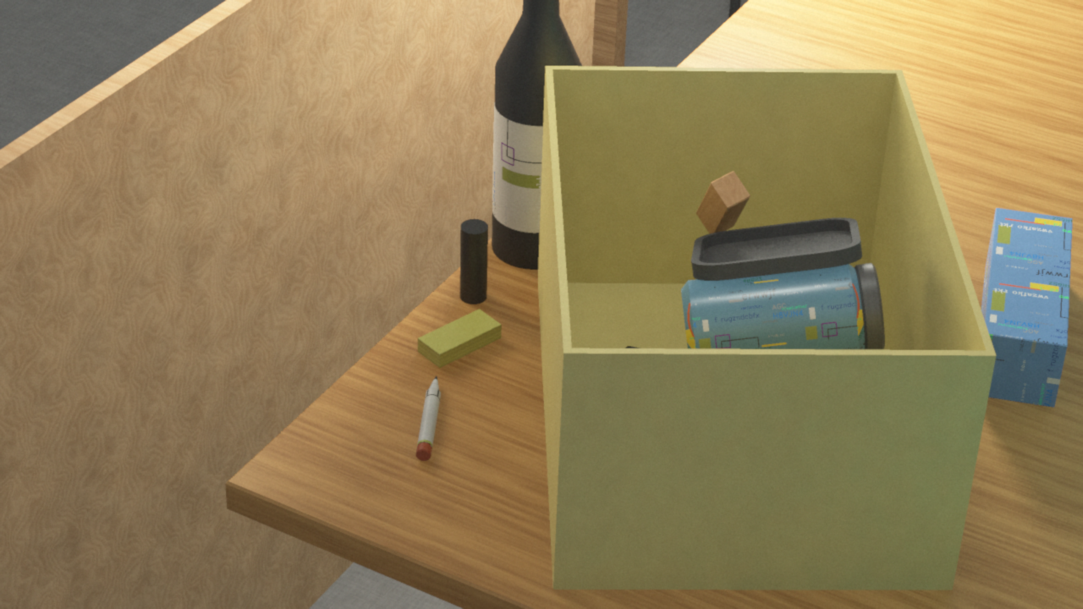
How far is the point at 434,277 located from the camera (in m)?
2.665

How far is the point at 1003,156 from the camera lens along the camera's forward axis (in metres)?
2.168

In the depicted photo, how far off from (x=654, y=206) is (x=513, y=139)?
13.6 cm

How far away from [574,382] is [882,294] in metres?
0.462

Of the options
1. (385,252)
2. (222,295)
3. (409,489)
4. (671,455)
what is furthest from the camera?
(385,252)

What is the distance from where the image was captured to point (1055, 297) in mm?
1860

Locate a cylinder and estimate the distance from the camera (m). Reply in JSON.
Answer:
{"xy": [474, 261], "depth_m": 1.911}

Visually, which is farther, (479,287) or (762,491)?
(479,287)

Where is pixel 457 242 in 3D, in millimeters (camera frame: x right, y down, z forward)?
(-103, -76, 2690)

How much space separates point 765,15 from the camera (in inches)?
94.14

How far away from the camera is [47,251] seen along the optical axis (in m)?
1.961

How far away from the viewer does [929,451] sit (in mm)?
1577

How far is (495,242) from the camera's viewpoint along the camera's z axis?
1994 mm

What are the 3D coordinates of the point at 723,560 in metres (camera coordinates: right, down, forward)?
(0.135, 0.189, 1.632)

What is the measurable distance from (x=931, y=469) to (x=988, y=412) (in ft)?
0.870

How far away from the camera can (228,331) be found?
89.73 inches

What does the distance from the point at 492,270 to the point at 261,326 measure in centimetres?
43.7

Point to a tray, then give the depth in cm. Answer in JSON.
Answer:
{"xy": [776, 249], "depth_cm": 170.9}

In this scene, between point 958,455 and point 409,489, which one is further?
point 409,489
